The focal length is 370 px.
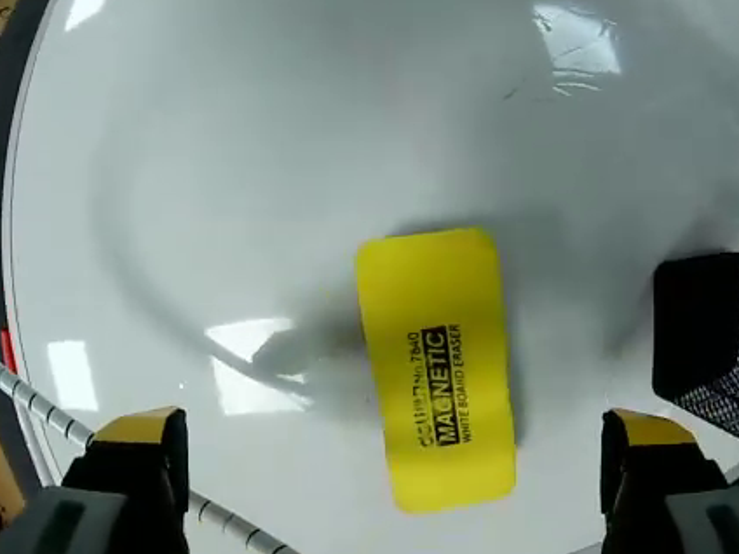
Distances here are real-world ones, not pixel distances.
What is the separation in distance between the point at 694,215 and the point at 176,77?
28.4 cm

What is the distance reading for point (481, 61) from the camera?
14.2cm

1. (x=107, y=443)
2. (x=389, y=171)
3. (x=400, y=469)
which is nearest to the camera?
(x=107, y=443)

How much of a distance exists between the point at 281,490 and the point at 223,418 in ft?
0.148

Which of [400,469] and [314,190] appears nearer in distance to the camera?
[400,469]

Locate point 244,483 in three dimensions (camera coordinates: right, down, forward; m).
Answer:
(-0.064, 0.105, 0.158)

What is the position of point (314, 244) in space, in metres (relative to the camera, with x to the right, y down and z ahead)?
(-0.023, -0.013, 0.150)

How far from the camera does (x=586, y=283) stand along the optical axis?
0.466 feet

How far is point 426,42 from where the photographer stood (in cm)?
14.3

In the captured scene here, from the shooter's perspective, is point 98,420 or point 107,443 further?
point 98,420

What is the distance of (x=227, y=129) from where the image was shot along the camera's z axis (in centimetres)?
15.2

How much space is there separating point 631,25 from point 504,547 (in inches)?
11.97

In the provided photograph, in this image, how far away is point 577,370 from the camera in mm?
144

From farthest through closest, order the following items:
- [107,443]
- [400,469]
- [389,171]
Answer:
1. [389,171]
2. [400,469]
3. [107,443]

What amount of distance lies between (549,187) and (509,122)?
0.110 ft

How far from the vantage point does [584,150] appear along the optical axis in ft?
0.458

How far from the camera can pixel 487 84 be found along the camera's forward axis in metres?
0.142

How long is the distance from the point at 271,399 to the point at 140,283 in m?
0.086

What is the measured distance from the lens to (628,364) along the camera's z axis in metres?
0.142

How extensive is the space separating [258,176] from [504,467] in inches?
6.18

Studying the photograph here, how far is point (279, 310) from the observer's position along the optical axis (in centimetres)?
15.3

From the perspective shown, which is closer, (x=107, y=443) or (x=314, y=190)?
(x=107, y=443)

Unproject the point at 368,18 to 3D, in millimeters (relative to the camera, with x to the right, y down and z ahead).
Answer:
(-3, -124, 145)
